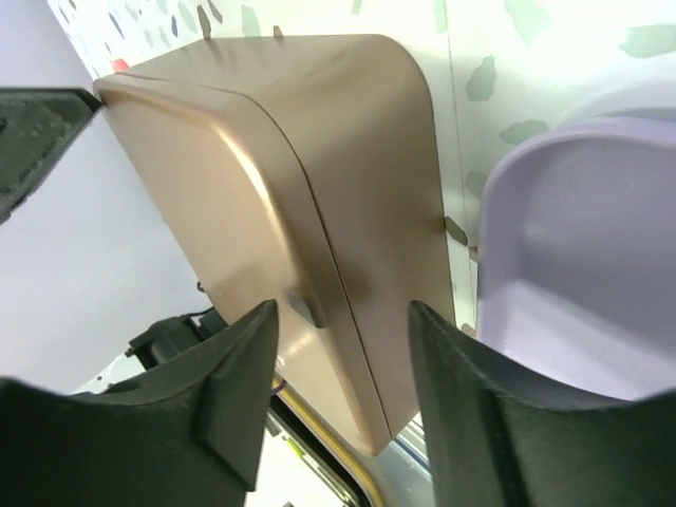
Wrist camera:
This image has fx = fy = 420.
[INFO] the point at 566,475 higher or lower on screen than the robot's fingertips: lower
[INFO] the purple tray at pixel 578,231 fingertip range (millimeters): 79
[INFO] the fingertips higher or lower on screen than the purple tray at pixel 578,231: lower
